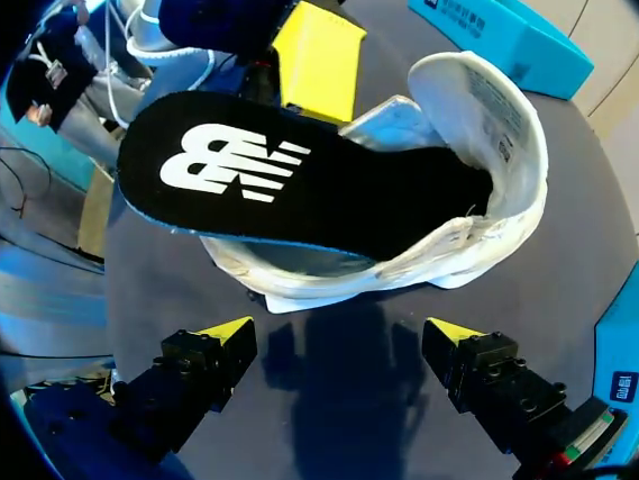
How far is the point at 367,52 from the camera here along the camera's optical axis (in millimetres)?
279

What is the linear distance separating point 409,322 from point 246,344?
0.439 feet

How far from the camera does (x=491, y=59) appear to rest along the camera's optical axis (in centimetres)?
21.9

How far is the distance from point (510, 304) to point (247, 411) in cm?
27.4

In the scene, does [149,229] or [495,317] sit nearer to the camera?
[495,317]

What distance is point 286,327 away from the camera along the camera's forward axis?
7.52 inches

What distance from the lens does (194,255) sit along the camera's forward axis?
21.8 centimetres

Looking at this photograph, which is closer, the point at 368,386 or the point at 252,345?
the point at 252,345

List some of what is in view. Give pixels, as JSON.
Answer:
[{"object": "insole", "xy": [303, 184]}, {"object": "shoe", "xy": [493, 117]}]

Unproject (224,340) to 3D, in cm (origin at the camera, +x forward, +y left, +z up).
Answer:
(9.0, 4.2, -4.3)

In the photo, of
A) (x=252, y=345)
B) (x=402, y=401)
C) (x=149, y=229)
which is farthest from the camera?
(x=149, y=229)

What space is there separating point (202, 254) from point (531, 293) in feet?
1.12

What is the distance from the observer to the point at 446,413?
15.1 centimetres

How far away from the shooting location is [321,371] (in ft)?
0.58

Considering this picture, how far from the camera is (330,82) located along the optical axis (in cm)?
6.6

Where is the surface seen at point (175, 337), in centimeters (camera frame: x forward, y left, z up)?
(8.1, 6.2, -4.1)

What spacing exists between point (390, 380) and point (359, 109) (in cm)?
28.3

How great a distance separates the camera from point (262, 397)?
0.577 ft
